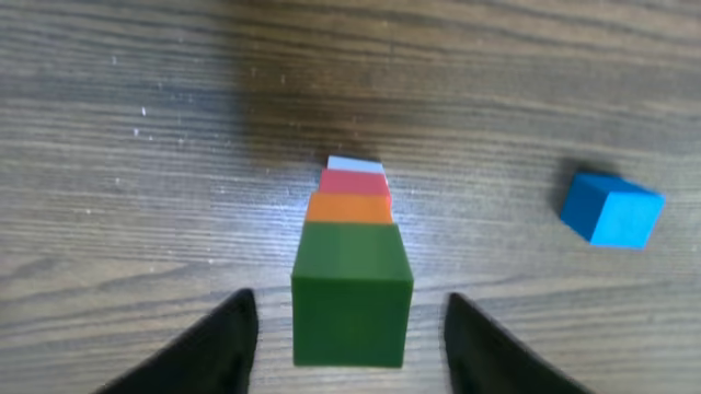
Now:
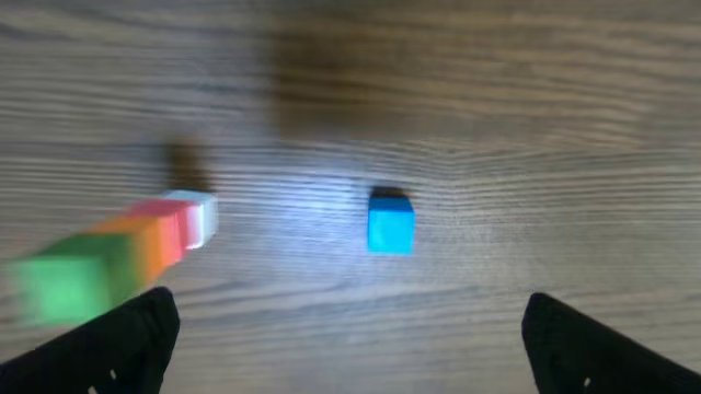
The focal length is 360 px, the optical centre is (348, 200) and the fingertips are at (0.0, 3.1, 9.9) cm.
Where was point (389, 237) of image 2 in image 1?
[626, 227]
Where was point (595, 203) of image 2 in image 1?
out of view
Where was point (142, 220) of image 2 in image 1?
[367, 201]
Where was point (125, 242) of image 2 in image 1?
[397, 237]
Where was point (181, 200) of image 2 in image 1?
[372, 173]
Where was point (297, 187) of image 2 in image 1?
[486, 159]
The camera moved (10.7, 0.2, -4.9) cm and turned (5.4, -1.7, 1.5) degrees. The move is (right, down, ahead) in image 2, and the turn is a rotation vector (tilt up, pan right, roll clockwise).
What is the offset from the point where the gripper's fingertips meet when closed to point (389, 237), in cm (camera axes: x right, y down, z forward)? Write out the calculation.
In image 1: (626, 227)
Lens distortion: small
Corrected for the turn = (626, 227) rotated by (-5.4, 1.7, -1.5) degrees = (648, 255)
Shift in x = 648 − 389 = 259 px
Pixels from centre = 648 − 348 = 300 px
Depth = (focal length × move right − pixels from centre × move ahead) / shift = (360 × 10.7 − 300 × (-4.9)) / 259 = (3852 − (-1470)) / 259 = 5322 / 259 = 20.5 cm
Right of the camera = (x − centre x) × depth / focal length = (389 − 348) × 20.5 / 360 = 2.3 cm
Down from the camera = (y − centre y) × depth / focal length = (237 − 200) × 20.5 / 360 = 2.1 cm
Offset = (right, down, depth) − fingertips = (2.3, 2.1, 20.5) − (0.0, 3.1, 9.9) = (2.3, -1.0, 10.6) cm
Would the fingertips close on that exact spot? no
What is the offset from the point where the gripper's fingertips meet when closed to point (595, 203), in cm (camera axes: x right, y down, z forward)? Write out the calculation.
In image 1: out of view, so can't triangulate
Depth by eye ≈ 22.6 cm
Right of the camera = (x − centre x) × depth / focal length = (595 − 348) × 22.6 / 360 = 15.5 cm
Down from the camera = (y − centre y) × depth / focal length = (203 − 200) × 22.6 / 360 = 0.2 cm
Offset = (right, down, depth) − fingertips = (15.5, 0.2, 22.6) − (0.0, 3.1, 9.9) = (15.5, -2.9, 12.7) cm
Would the fingertips close on that exact spot? no
